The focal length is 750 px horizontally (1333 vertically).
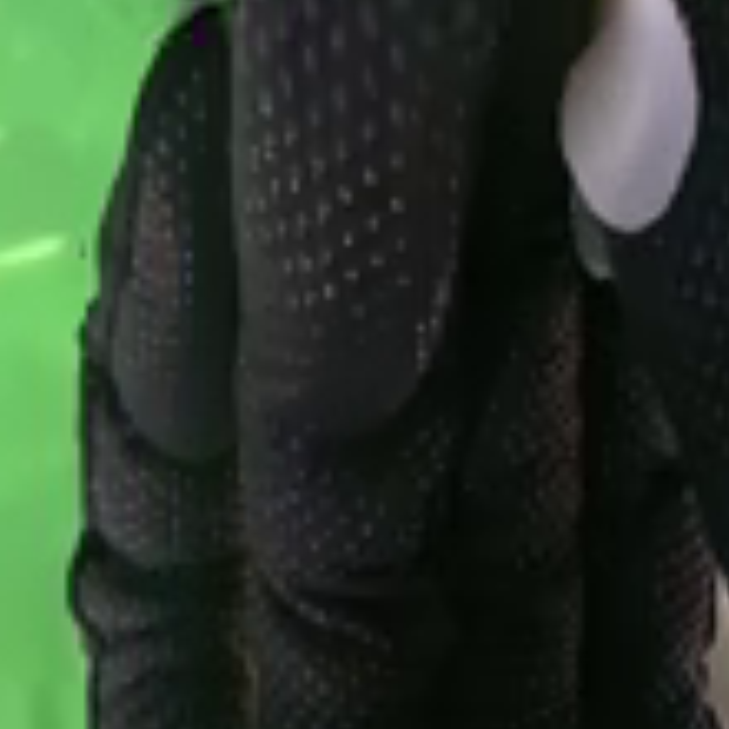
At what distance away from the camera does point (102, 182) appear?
120.8 cm

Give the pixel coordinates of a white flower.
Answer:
(632,96)

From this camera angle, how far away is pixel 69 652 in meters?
1.347

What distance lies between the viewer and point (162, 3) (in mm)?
1184

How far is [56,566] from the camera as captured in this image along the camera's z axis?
4.271ft

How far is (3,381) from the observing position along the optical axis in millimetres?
1201
